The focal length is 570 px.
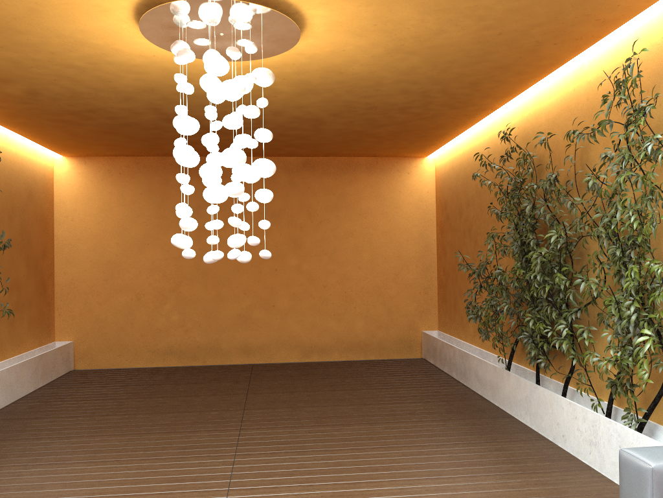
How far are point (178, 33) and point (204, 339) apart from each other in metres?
5.40

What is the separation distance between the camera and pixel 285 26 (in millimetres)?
3547

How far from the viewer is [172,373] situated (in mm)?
7637

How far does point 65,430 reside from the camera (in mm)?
5078

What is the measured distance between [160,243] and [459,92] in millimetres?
4859

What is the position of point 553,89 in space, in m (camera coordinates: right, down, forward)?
(1.93, -1.38, 4.98)

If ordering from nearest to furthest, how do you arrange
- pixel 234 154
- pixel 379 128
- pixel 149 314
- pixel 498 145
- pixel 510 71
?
pixel 234 154, pixel 510 71, pixel 498 145, pixel 379 128, pixel 149 314

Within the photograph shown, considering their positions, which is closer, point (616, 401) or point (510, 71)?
point (616, 401)

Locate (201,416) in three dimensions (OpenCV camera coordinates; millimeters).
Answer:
(-1237, 1595, 5472)

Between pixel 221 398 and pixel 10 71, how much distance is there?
3693mm

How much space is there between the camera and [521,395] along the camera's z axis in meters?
5.13

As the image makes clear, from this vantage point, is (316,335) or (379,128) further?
(316,335)

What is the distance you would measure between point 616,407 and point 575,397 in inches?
22.1

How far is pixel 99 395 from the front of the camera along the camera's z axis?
252 inches

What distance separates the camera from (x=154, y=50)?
412 centimetres

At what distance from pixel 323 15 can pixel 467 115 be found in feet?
9.72

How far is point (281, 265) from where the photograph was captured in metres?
8.38

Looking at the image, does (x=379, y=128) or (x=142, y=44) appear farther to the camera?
(x=379, y=128)

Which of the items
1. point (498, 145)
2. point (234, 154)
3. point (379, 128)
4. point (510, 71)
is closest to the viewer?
point (234, 154)

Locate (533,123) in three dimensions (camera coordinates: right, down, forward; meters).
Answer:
(1.89, -1.17, 5.37)

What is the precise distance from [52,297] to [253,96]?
4.62 metres

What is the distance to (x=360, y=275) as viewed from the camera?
8496 mm

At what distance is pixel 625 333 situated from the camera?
368 centimetres
